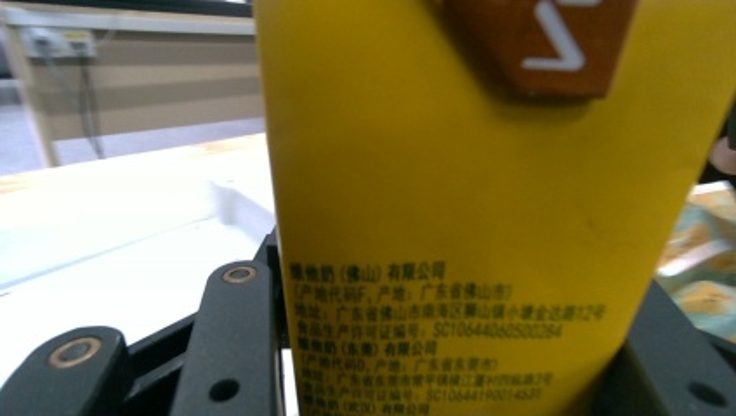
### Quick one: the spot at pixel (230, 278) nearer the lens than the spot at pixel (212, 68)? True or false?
True

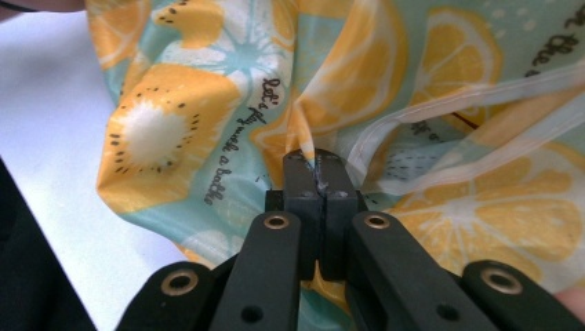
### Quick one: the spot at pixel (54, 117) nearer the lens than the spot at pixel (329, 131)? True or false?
False

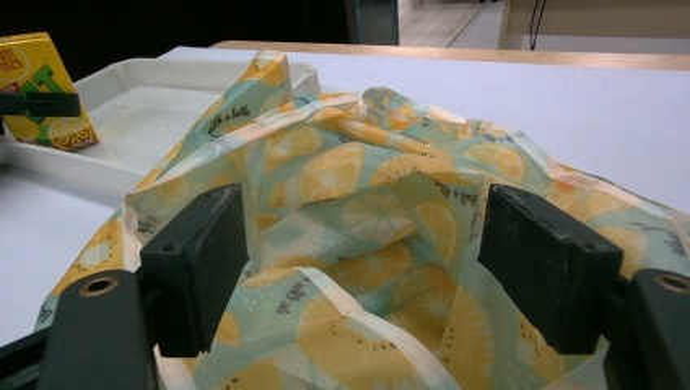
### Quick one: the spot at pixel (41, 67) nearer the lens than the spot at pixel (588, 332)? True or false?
False

